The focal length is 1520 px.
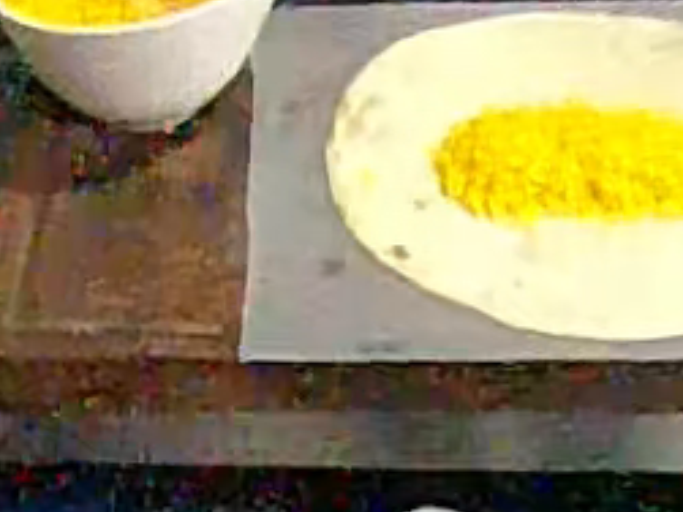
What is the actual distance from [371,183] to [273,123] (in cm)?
7.5

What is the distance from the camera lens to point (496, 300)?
750 millimetres

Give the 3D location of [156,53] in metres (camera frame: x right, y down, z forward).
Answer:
(-0.103, -0.113, 0.838)

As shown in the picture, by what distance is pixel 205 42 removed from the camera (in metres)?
0.840

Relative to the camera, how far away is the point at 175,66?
0.844 meters

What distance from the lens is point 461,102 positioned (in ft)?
2.830

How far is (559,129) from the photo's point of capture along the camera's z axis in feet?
2.770

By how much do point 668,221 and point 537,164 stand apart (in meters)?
0.073

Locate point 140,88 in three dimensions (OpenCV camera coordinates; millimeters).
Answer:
(-113, -94, 843)

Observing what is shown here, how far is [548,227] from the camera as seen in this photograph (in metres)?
0.786

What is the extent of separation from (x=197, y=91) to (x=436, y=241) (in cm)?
17.1

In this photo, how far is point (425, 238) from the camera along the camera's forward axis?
0.783 m

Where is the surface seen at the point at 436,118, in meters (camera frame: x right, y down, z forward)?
(0.053, -0.077, 0.853)

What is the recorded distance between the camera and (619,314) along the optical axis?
0.743 metres

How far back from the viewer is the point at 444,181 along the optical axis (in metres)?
0.813

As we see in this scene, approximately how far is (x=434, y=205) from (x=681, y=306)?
5.28 inches

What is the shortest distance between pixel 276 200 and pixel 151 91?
0.104 m
